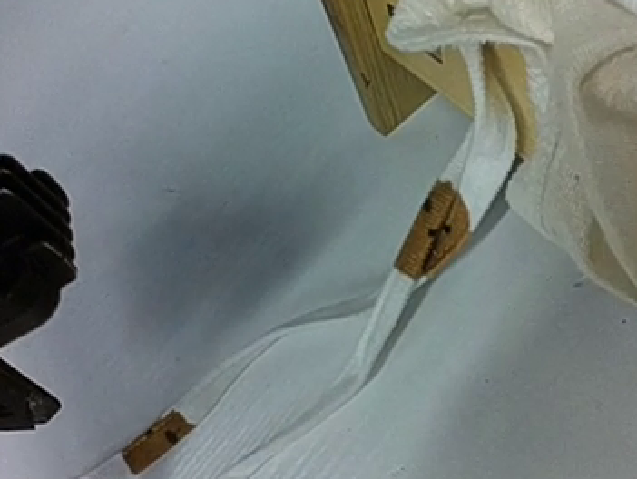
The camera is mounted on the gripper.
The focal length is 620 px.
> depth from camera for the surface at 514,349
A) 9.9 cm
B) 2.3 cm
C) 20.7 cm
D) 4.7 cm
C
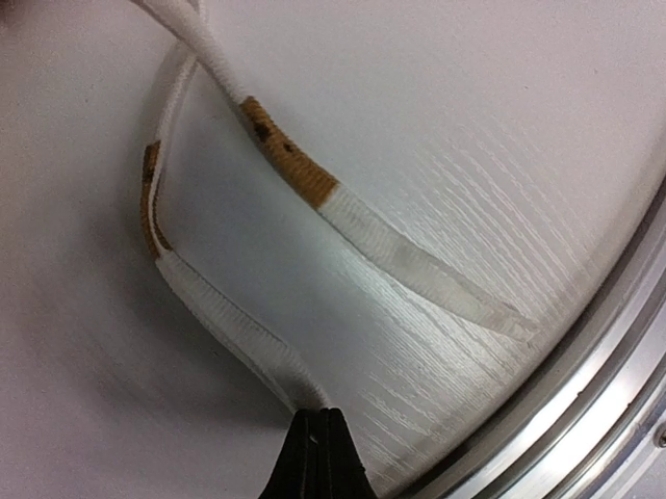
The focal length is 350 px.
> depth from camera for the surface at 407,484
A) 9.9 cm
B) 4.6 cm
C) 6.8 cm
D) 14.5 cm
A
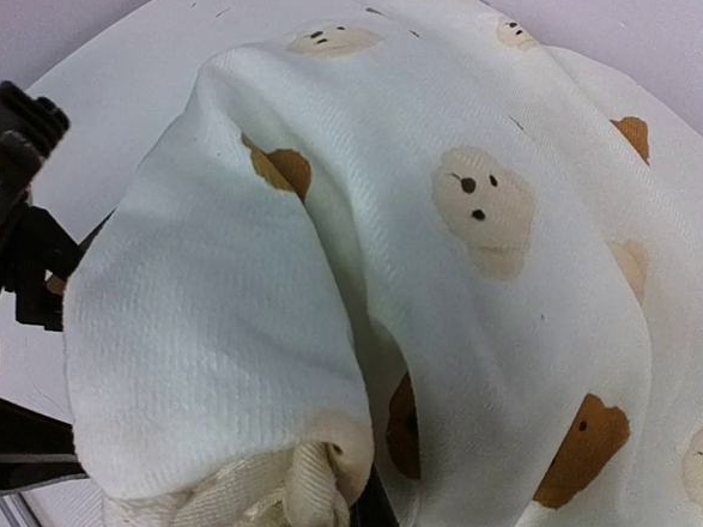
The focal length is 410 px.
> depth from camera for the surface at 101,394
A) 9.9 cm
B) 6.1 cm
B
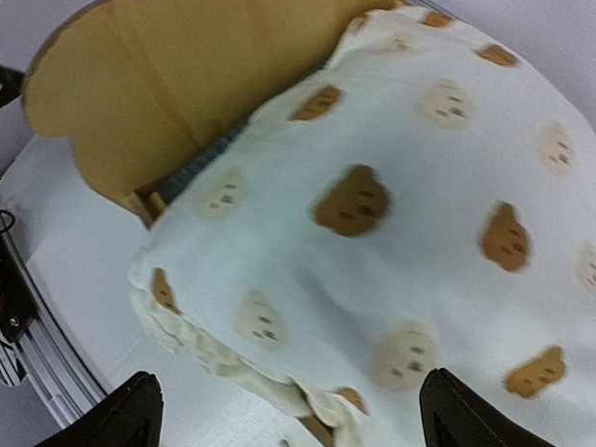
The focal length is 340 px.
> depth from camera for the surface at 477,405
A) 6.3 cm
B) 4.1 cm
A
